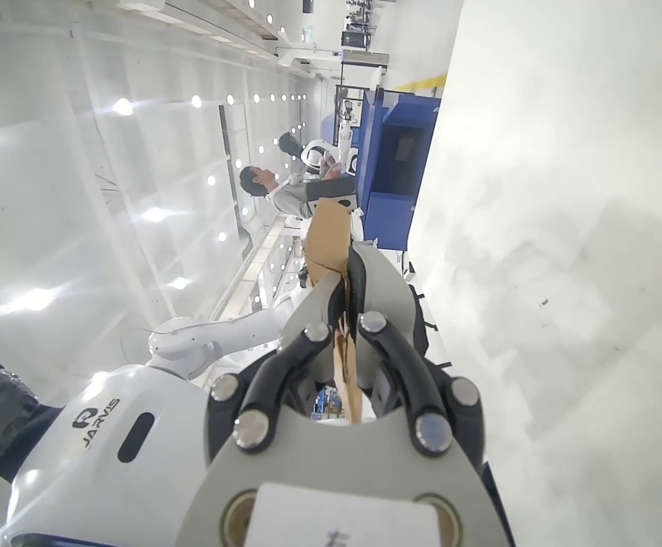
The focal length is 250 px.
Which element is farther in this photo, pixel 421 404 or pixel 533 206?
pixel 533 206

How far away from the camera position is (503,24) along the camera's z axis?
333mm

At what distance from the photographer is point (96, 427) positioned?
301 mm

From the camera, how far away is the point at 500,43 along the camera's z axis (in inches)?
13.37

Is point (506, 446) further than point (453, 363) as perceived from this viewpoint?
No

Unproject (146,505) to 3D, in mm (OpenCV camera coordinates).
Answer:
(-247, 308, 277)

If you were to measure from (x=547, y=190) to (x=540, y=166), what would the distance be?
0.033 m

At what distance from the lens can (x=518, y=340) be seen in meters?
0.275

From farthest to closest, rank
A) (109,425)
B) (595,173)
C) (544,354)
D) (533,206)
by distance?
(109,425), (533,206), (544,354), (595,173)

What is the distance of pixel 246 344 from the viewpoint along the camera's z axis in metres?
0.591

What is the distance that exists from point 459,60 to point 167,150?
15.951 feet

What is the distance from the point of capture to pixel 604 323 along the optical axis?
0.608 ft

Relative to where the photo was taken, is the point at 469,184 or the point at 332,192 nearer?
the point at 332,192

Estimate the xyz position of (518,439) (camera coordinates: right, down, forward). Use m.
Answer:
(0.193, 0.190, 0.256)

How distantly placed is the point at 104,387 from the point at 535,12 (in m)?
0.793

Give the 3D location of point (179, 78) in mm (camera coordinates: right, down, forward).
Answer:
(-2753, -3148, 3978)

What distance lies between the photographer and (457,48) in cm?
48.1

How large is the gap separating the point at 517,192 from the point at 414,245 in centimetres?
37.4

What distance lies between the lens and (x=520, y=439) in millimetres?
255

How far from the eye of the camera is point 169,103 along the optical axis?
3880 millimetres

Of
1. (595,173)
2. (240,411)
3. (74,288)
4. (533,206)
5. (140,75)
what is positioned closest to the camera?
(240,411)

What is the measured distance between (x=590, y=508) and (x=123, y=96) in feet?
16.599

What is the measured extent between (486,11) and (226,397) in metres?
0.610
